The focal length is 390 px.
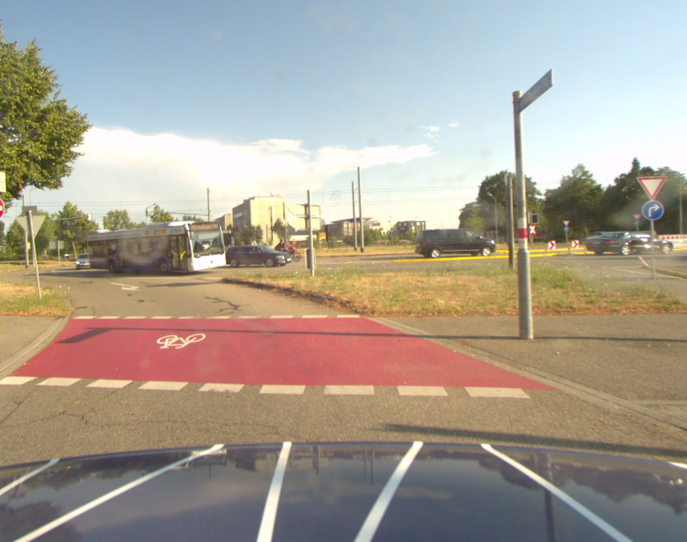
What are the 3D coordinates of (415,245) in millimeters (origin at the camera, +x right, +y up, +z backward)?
(4530, 1779, -27092)

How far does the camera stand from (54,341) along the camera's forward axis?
6920 millimetres

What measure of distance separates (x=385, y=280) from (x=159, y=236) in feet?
45.0

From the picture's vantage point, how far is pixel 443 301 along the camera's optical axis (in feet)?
31.5

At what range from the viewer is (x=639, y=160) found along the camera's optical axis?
63.9m

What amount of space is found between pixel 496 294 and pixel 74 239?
62.3 m

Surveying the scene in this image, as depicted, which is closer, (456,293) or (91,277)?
(456,293)

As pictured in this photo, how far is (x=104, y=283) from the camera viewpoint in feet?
58.8

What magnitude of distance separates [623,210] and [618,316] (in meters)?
66.6

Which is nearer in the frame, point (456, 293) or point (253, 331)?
point (253, 331)

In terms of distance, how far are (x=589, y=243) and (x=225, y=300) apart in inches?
918

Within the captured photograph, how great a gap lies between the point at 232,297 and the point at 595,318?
924 centimetres

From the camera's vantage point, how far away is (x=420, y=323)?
787cm

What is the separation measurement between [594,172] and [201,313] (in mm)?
77245

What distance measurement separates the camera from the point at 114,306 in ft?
36.2

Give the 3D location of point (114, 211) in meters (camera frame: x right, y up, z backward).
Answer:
(-40.72, 10.35, -62.40)

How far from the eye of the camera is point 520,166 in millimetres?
5726

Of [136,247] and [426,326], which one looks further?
[136,247]

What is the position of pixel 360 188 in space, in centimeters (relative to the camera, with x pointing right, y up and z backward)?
(133, 846, -3944)

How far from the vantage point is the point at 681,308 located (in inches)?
329

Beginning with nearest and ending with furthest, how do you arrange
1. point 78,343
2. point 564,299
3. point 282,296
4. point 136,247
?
point 78,343 → point 564,299 → point 282,296 → point 136,247

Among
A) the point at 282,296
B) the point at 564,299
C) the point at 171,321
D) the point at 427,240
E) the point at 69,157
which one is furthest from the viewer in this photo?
the point at 427,240

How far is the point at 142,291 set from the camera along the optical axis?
14682 mm
